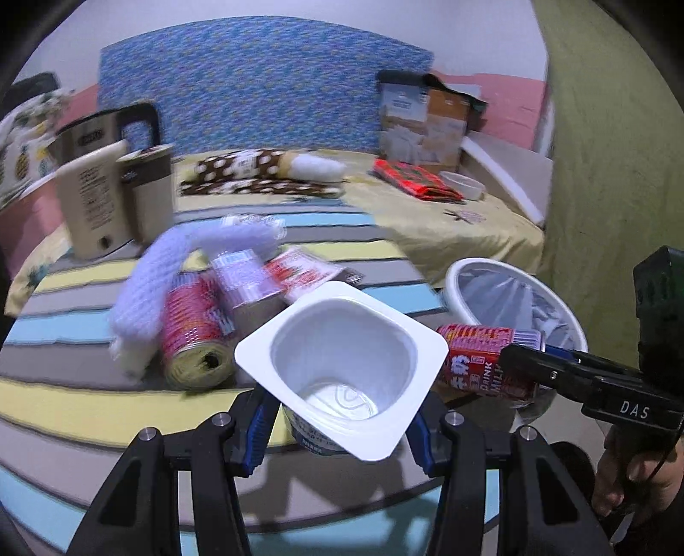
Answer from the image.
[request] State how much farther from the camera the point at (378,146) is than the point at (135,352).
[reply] 1213 mm
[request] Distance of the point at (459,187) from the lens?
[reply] 1015 mm
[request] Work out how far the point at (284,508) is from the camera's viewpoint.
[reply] 114 mm
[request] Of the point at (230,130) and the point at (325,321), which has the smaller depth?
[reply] the point at (325,321)
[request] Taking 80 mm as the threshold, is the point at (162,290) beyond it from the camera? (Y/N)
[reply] Y
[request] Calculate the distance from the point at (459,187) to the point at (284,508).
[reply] 1233 mm
